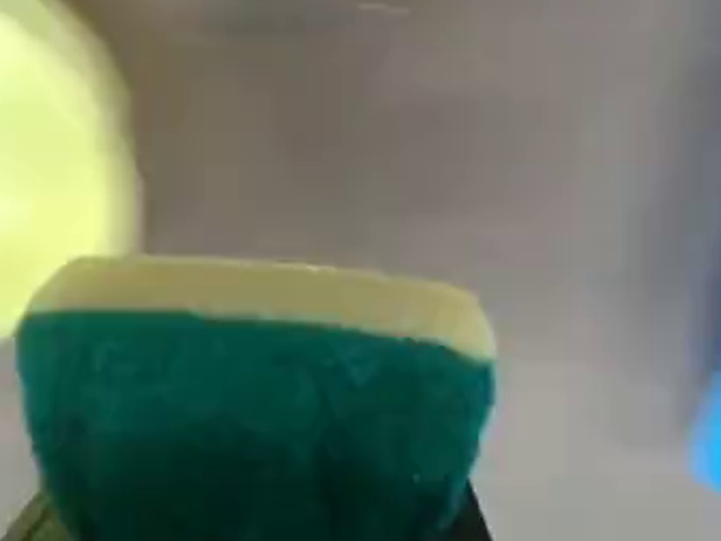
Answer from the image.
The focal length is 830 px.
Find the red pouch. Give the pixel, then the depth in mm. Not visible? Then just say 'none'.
none
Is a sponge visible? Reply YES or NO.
YES
